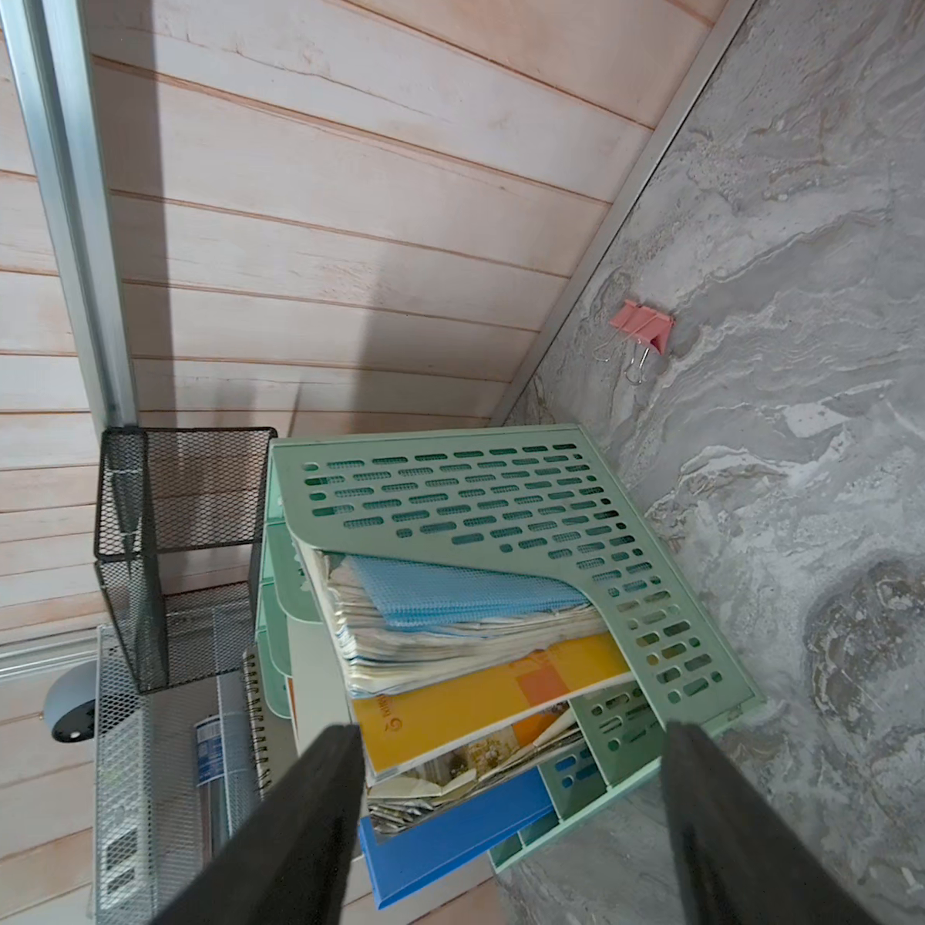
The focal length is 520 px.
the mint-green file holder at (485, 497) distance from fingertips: 28.8 centimetres
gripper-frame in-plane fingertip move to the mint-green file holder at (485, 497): 2.6 centimetres to the left, then 10.8 centimetres down
